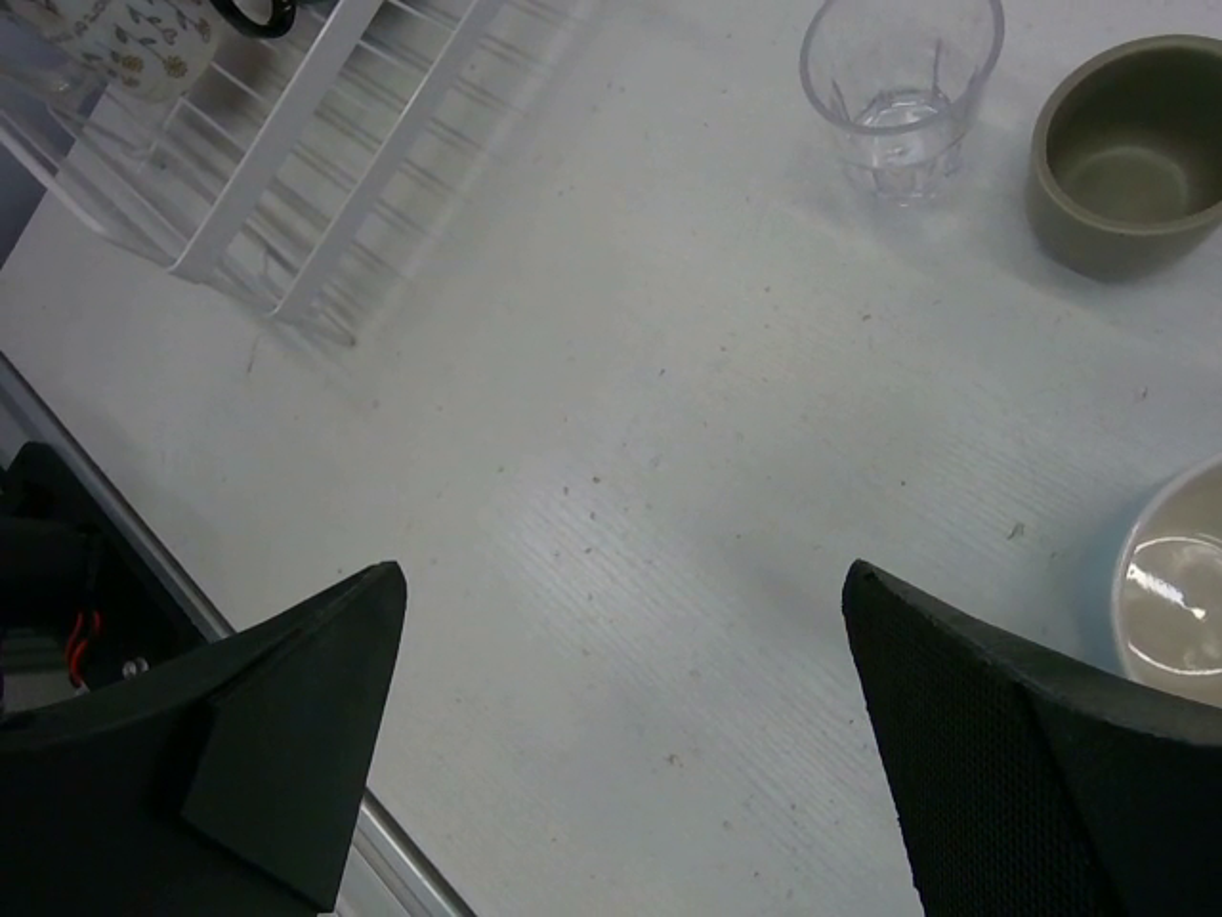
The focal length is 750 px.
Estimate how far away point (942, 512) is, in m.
0.282
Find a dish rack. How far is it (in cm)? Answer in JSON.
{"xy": [243, 182], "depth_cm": 30.2}
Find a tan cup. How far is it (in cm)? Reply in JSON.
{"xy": [1127, 144], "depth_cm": 26.9}
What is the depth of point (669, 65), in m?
0.355
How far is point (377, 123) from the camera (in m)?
0.420
